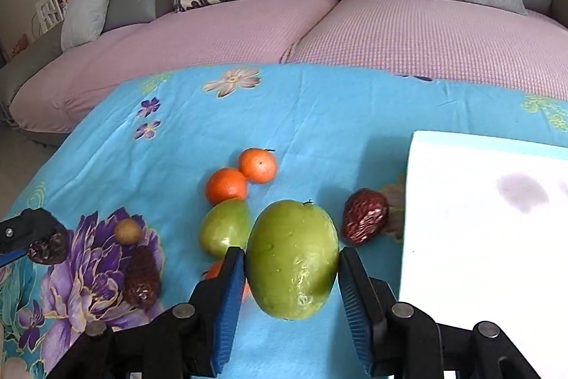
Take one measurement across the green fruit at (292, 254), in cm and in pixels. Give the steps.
Physical size ≈ 4.6 cm
Endpoints: (284, 318), (299, 203)
Size in the image = √((299 - 284)² + (318 - 203)²) = 116 px
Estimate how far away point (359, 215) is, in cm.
20.3
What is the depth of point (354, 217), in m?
0.204
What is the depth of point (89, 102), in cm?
68.9
